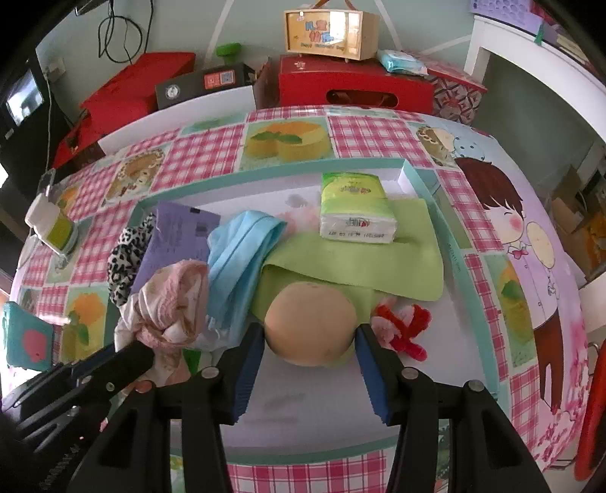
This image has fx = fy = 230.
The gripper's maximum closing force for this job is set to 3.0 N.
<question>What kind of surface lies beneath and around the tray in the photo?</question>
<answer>The tray rests on a table covered with a colourful cloth that has pink-and-white checks and cartoon illustrations.</answer>
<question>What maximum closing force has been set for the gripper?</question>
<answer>The maximum closing force has been set to 3.0 N.</answer>
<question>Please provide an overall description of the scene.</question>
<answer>A black two-fingered gripper holds a round, tan object above a pale tray with a teal border. The tray contains assorted soft items, including a green cloth, a blue face mask and a green-and-white package. Around it is a patterned table covering, with red containers and other boxes along the far side.</answer>
<question>Tell me how far into the scene the spot at pixel 232,198 sits, measured from the camera.</question>
<answer>22 cm</answer>
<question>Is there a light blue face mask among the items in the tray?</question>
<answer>Yes, a light blue face mask lies among the items in the tray.</answer>
<question>Relative to the camera, is the spot at pixel 286,139 nearer than the point at 403,326? Reply YES or NO.</question>
<answer>NO</answer>
